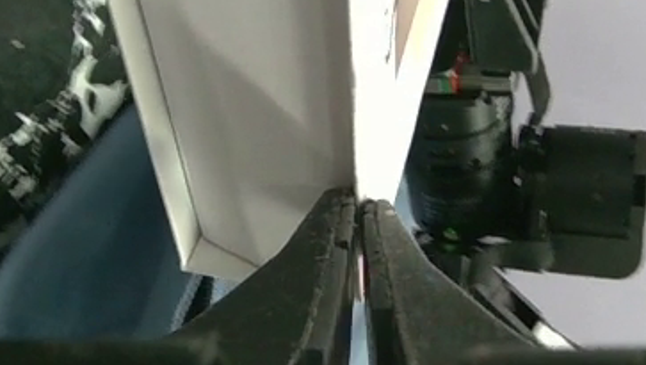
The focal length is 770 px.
Q1. farther from camera: the spot at (605, 2) than the spot at (454, 246)?
A1. yes

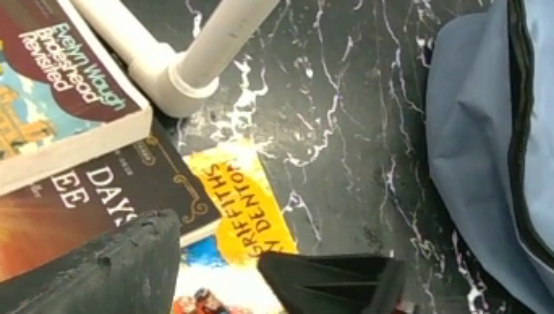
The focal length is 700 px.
Q2. farther from camera: the spot at (368, 164) than the spot at (166, 256)?
A2. yes

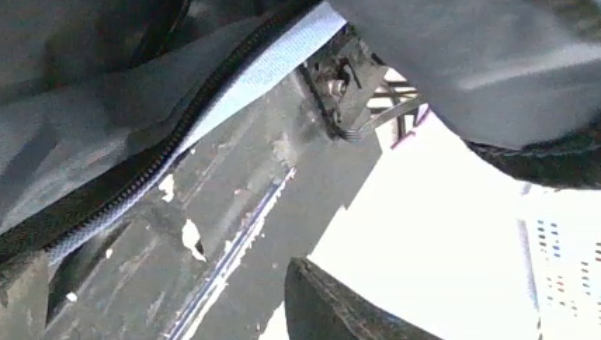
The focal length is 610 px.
Q3. farther from camera: the spot at (482, 292) than the spot at (319, 124)?
A3. yes

